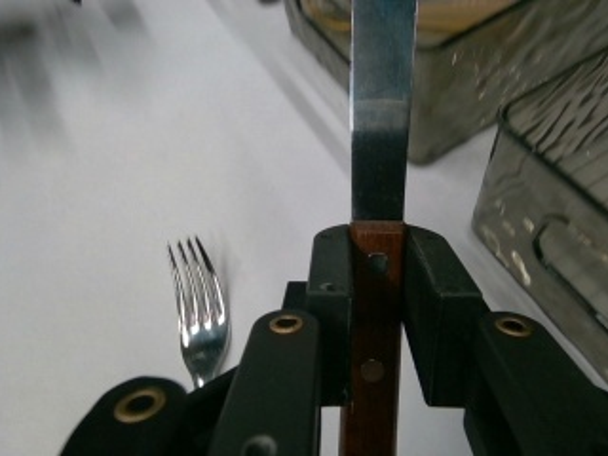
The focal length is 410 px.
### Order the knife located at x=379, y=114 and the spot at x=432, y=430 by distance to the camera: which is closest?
knife located at x=379, y=114

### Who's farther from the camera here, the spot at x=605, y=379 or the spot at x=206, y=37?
spot at x=206, y=37

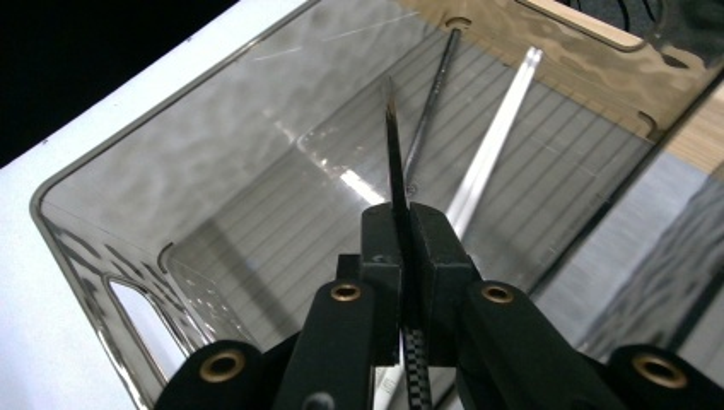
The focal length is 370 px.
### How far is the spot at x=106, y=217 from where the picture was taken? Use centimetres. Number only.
16.7

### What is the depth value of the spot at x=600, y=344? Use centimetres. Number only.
16.2

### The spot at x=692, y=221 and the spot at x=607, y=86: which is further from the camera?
spot at x=607, y=86

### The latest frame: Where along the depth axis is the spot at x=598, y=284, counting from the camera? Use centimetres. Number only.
17.4

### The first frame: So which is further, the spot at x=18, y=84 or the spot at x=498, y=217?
spot at x=18, y=84

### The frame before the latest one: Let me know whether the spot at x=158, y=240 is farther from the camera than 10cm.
Yep.

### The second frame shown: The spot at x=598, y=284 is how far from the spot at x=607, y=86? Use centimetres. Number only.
11.8

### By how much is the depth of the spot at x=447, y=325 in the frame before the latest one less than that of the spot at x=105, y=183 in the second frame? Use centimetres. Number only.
8.9

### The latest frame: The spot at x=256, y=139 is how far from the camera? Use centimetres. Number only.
20.5

